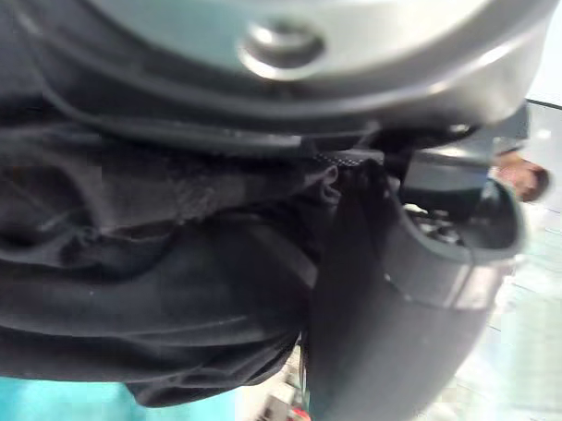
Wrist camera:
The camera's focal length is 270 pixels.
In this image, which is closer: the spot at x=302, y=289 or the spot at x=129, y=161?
The spot at x=129, y=161

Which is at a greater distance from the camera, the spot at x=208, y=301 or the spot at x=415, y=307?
The spot at x=208, y=301

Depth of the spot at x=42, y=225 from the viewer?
6.8 centimetres

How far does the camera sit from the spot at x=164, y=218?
7.2 centimetres

